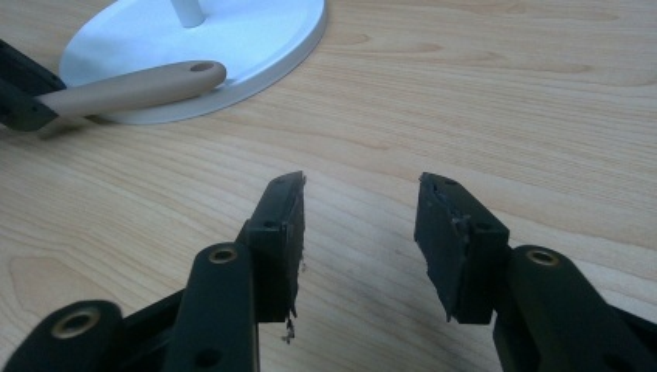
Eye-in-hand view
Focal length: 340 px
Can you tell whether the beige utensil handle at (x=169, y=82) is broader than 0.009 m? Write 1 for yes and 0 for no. 1
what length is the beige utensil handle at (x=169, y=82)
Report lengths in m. 0.104
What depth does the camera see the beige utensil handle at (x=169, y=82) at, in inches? 7.6
